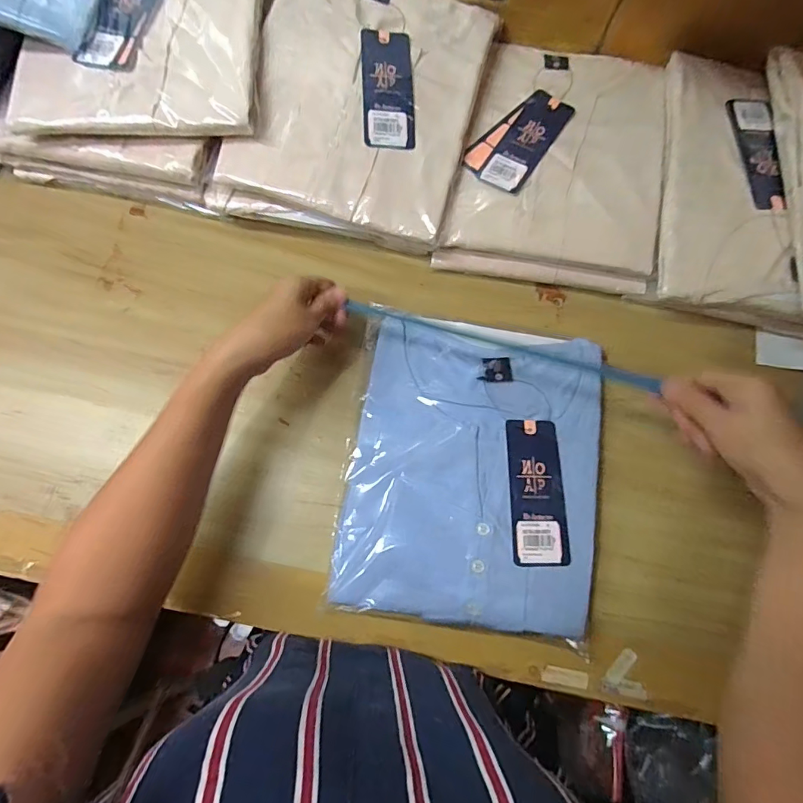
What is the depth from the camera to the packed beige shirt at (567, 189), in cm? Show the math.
Opposite edges: (468, 142), (662, 174)
True size parallel to the image plane ≈ 19.1 cm
Size in the image = √((662 − 468)² + (174 − 142)²) = 197 px
Focal length ≈ 480 px
Distance from the camera = focal length × true size ÷ size in the image = 480 × 19.1 ÷ 197 = 46.5 cm
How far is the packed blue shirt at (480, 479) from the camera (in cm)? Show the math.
Opposite edges: (496, 344), (451, 624)
True size parallel to the image plane ≈ 24.2 cm
Size in the image = √((496 − 451)² + (624 − 344)²) = 284 px
Distance from the camera = focal length × true size ÷ size in the image = 480 × 24.2 ÷ 284 = 40.9 cm
